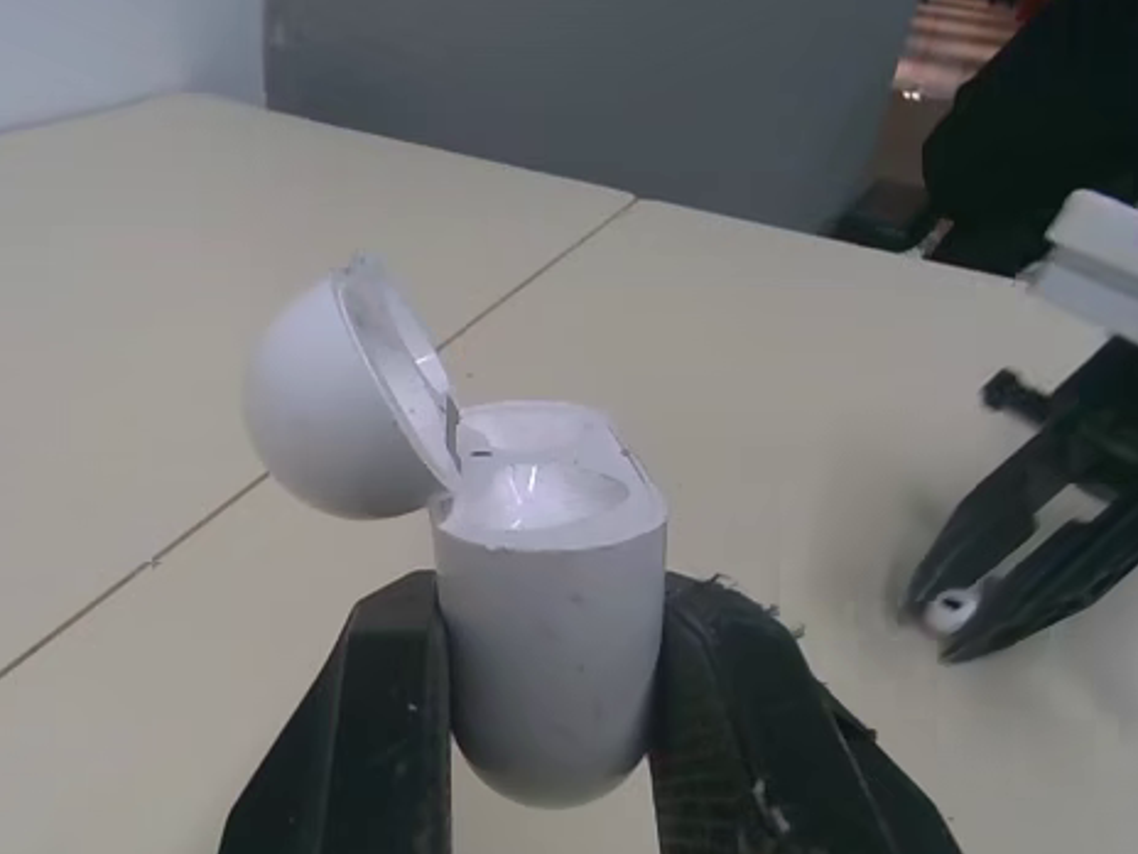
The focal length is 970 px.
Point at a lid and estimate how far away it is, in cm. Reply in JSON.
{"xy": [329, 386], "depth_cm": 7.9}
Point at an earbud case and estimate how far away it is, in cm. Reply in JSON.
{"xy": [545, 597], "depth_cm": 7.5}
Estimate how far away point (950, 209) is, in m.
0.963
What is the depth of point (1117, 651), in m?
0.285
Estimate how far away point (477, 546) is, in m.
0.076
